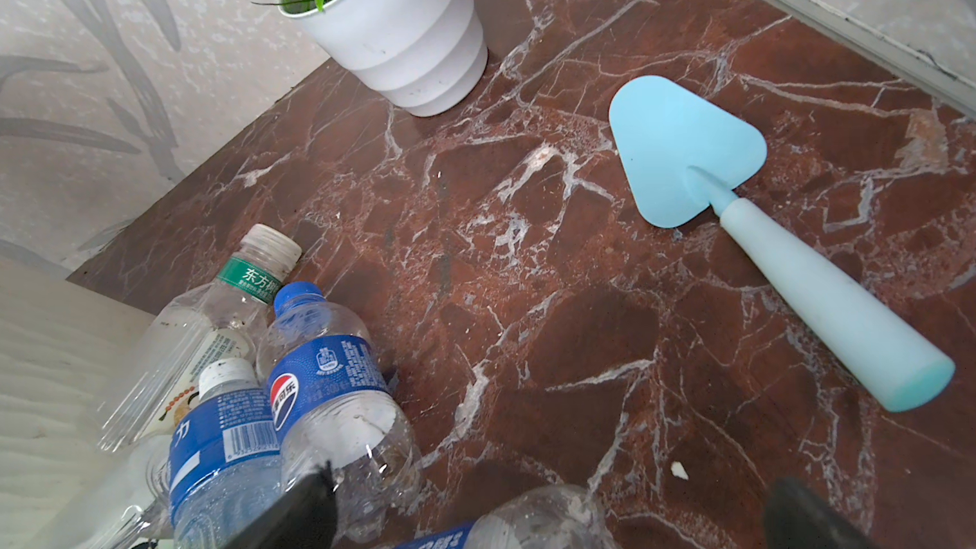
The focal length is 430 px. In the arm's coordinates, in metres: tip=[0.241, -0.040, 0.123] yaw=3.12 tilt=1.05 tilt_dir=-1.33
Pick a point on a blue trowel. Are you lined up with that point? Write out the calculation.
Blue trowel: at (690, 151)
Spot straight below the gripper: (652, 505)
Offset right in the picture: about 0.046 m
Offset up in the picture: about 0.161 m
Picture right, in the arm's axes = (cos(yaw), sin(yaw)) = (cos(3.12), sin(3.12)) = (-1.000, 0.022)
Picture up, in the arm's axes = (-sin(yaw), cos(yaw)) = (-0.022, -1.000)
Move = offset right * picture right + offset up * picture up = 0.046 * (-1.000, 0.022) + 0.161 * (-0.022, -1.000) = (-0.050, -0.160) m
New position = tip + move = (0.241, -0.040) + (-0.050, -0.160) = (0.191, -0.200) m
Length of the move = sqrt((-0.050)^2 + (-0.160)^2) = 0.168 m
Lined up (within 0.02 m)? 0.168 >= 0.02, so no
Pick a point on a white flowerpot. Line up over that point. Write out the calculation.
White flowerpot: at (399, 27)
Spot straight below the gripper: (652, 505)
Offset right in the picture: about -0.117 m
Offset up in the picture: about 0.263 m
Picture right, in the arm's axes = (cos(yaw), sin(yaw)) = (cos(3.12), sin(3.12)) = (-1.000, 0.022)
Picture up, in the arm's axes = (-sin(yaw), cos(yaw)) = (-0.022, -1.000)
Move = offset right * picture right + offset up * picture up = -0.117 * (-1.000, 0.022) + 0.263 * (-0.022, -1.000) = (0.111, -0.266) m
New position = tip + move = (0.241, -0.040) + (0.111, -0.266) = (0.352, -0.306) m
Length of the move = sqrt(0.111^2 + (-0.266)^2) = 0.288 m
Already lined up (within 0.02 m)? 0.288 >= 0.02, so no
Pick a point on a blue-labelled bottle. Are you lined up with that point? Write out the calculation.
Blue-labelled bottle: at (222, 451)
Spot straight below the gripper: (652, 505)
Offset right in the picture: about -0.206 m
Offset up in the picture: about 0.025 m
Picture right, in the arm's axes = (cos(yaw), sin(yaw)) = (cos(3.12), sin(3.12)) = (-1.000, 0.022)
Picture up, in the arm's axes = (-sin(yaw), cos(yaw)) = (-0.022, -1.000)
Move = offset right * picture right + offset up * picture up = -0.206 * (-1.000, 0.022) + 0.025 * (-0.022, -1.000) = (0.205, -0.030) m
New position = tip + move = (0.241, -0.040) + (0.205, -0.030) = (0.446, -0.070) m
Length of the move = sqrt(0.205^2 + (-0.030)^2) = 0.207 m
Lined up (within 0.02 m)? 0.207 >= 0.02, so no
